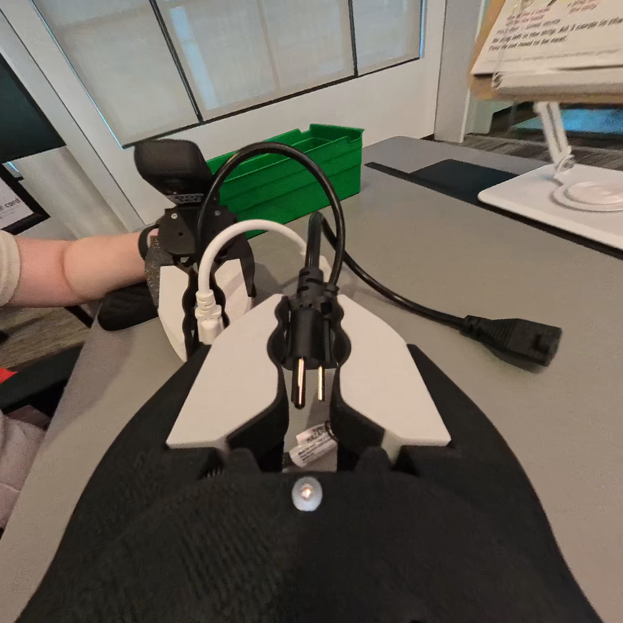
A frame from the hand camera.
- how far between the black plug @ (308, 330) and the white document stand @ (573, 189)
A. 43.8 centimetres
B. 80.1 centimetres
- A
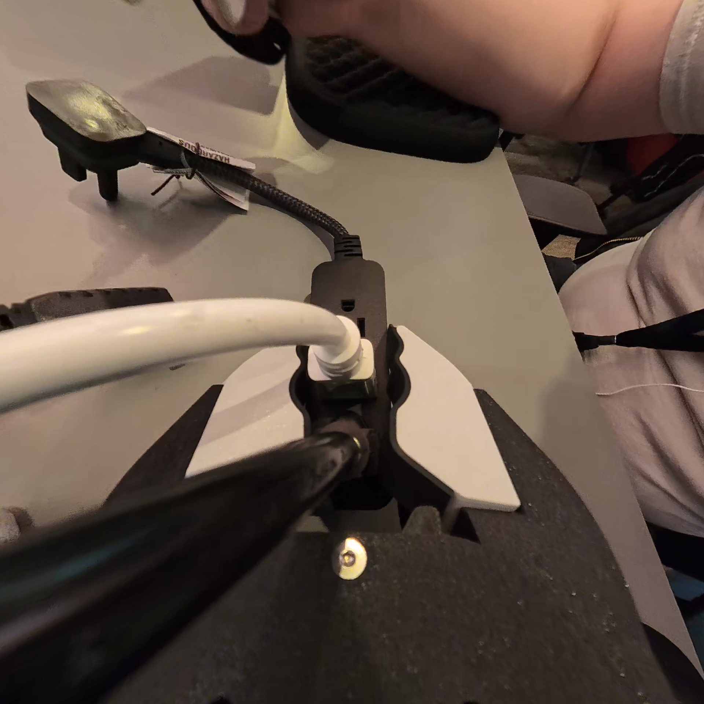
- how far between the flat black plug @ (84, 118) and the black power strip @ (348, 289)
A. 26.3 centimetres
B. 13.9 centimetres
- B
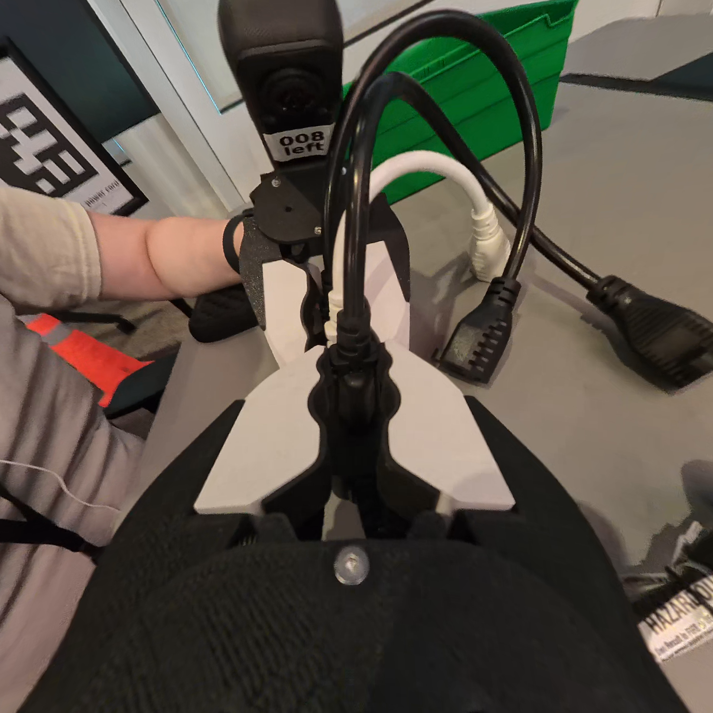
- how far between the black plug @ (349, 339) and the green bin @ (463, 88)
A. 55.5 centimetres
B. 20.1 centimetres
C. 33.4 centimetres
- C
